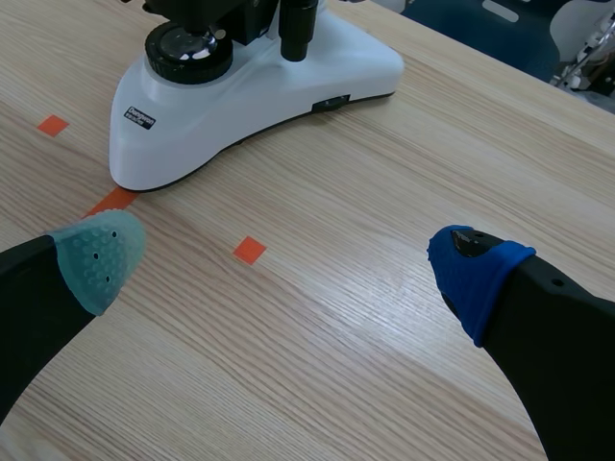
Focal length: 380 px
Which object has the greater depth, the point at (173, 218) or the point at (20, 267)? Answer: point at (173, 218)
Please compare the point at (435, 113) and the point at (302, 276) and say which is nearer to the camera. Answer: point at (302, 276)
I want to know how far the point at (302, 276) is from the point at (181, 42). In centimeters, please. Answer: 19.8
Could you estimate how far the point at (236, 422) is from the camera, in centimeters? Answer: 24.3
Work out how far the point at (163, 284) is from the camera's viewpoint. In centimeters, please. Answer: 28.0
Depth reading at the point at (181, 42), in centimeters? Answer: 27.6
